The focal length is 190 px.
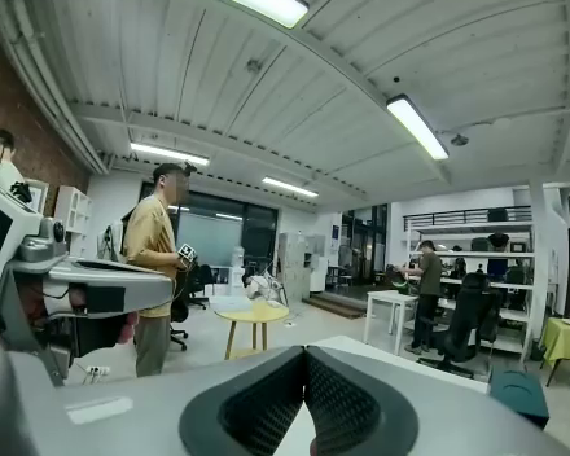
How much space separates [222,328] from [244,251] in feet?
8.278

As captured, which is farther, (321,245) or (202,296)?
(321,245)

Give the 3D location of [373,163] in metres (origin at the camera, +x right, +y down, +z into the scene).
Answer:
(1.502, -1.144, 3.135)

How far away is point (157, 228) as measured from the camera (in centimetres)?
95.6

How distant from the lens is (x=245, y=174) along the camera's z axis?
170.37 inches

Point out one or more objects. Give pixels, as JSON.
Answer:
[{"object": "container", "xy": [525, 394]}]

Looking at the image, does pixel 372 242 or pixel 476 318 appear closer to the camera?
pixel 476 318

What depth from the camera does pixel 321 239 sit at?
5.600 metres

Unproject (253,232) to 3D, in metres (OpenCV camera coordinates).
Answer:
(-0.854, 0.114, 5.262)

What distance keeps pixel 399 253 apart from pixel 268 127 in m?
4.873

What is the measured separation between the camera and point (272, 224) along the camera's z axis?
553.5 centimetres

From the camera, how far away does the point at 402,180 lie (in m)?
3.517

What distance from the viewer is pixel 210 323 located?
2.867 metres

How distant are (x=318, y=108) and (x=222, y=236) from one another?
152.10 inches

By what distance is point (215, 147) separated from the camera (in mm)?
2851

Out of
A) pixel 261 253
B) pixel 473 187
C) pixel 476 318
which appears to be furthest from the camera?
pixel 261 253

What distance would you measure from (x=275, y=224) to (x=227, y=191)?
1.585 meters

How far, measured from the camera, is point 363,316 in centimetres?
372.0
